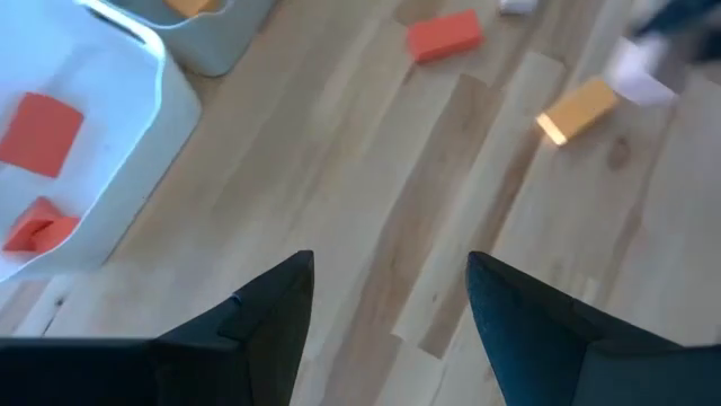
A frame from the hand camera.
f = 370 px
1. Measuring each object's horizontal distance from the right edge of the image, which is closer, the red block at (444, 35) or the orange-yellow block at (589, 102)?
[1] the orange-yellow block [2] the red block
[1]
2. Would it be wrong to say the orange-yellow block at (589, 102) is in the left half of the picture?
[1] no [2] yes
[2]
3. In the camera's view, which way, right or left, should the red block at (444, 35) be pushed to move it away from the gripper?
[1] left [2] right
[2]
